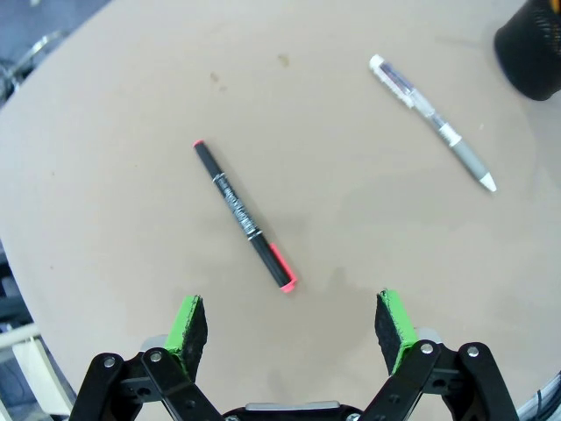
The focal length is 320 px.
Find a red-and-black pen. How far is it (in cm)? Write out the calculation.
Position in the image: (244, 216)
Opposite edges: (195, 141), (292, 290)
Size in the image = √((292 - 195)² + (290 - 141)²) = 178 px
Physical size ≈ 13.4 cm
Depth = focal length × physical size / size in the image = 320 × 13.4 / 178 = 24.1 cm
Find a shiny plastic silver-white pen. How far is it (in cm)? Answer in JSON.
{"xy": [430, 120], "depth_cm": 21.8}
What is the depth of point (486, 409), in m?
0.06
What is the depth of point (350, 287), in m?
0.23
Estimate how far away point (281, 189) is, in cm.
23.6
